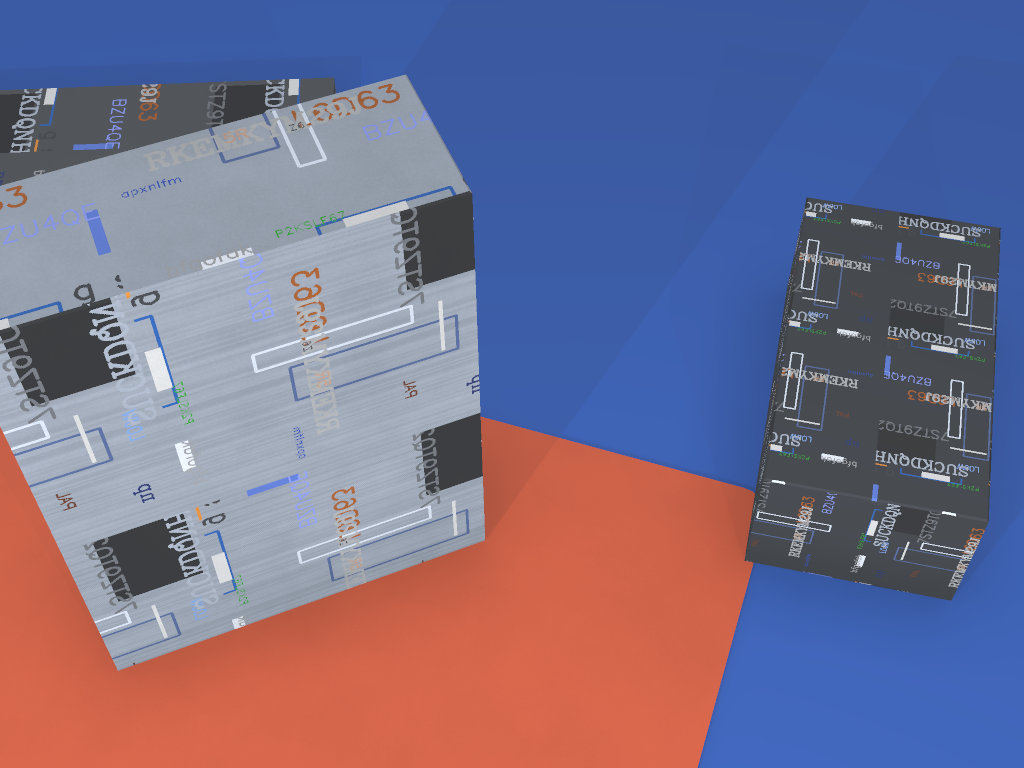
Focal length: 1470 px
**Length of the straight line joining the surface at 206,582 and the box @ 246,364?
a. 13 cm
b. 24 cm**
a

**Length of the straight line joining the surface at 404,231 and the surface at 776,565?
a. 14 cm
b. 47 cm
c. 8 cm
d. 26 cm**
d

**Length of the straight line joining the surface at 367,526 and the surface at 242,443?
a. 5 cm
b. 18 cm
c. 9 cm
d. 35 cm**
c

**Length of the straight line joining the surface at 475,220 and the surface at 28,235?
a. 34 cm
b. 13 cm
c. 21 cm**
a

